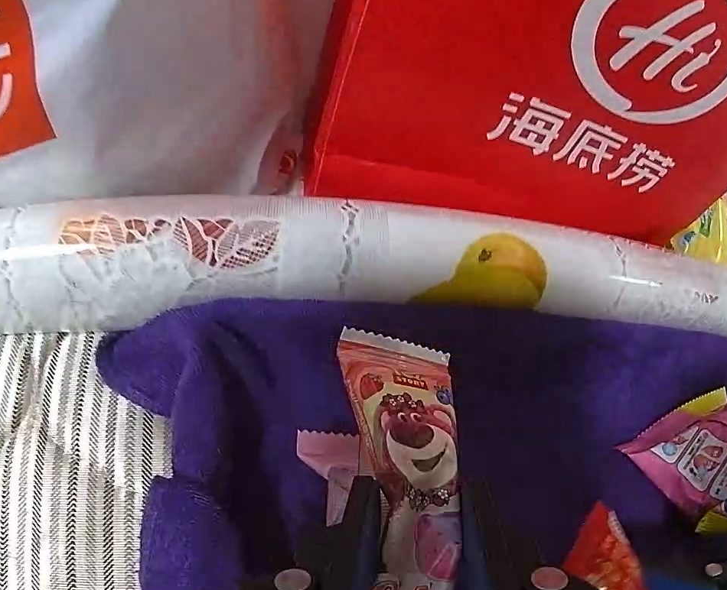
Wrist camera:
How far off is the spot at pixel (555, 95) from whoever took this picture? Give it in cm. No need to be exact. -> 17 centimeters.
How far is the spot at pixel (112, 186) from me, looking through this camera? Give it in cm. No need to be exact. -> 15 centimeters.
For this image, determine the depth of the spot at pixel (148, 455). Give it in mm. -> 158 millimeters.
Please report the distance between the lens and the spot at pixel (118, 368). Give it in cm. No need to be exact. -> 16 centimeters.
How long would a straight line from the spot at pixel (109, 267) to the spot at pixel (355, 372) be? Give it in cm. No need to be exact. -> 9 centimeters.
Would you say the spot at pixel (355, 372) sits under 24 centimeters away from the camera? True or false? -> True.
